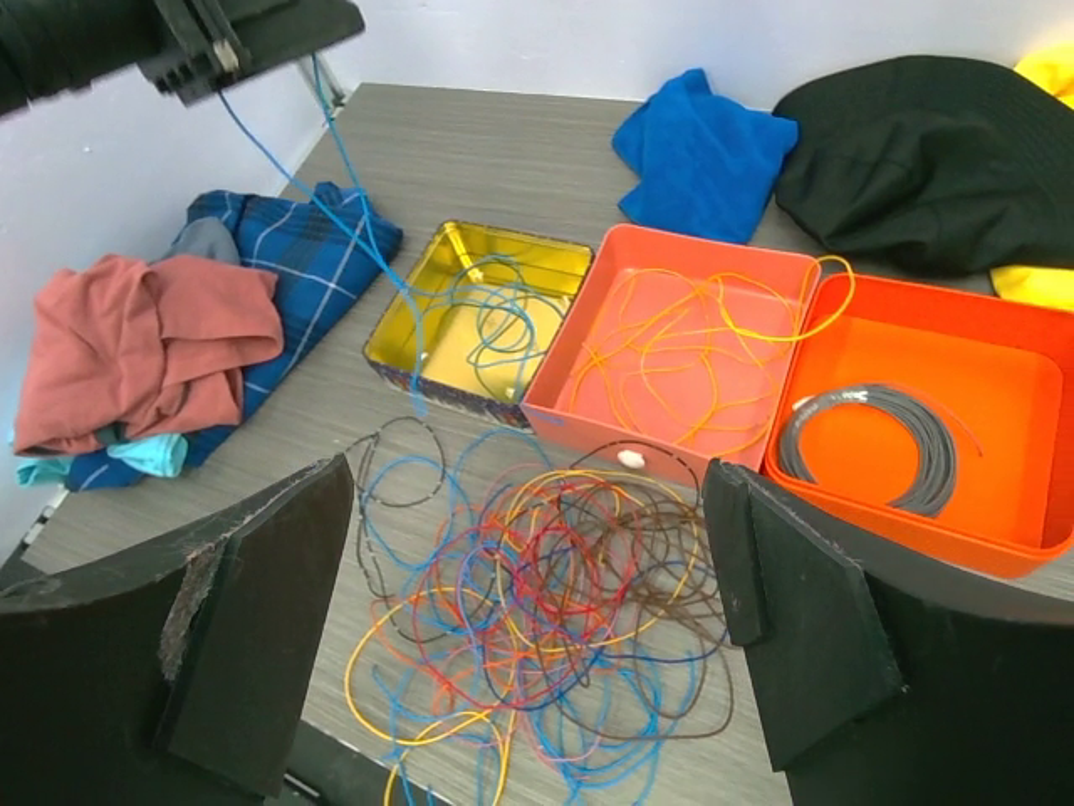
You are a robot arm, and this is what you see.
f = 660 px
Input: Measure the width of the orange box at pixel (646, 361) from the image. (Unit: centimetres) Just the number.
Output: 18.7
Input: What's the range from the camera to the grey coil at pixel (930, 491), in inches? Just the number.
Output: 18.2
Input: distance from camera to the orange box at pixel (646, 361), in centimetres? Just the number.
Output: 57.8
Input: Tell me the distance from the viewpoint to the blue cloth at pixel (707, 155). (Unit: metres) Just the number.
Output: 0.621
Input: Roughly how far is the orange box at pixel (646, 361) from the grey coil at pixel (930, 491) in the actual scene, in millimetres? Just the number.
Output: 238
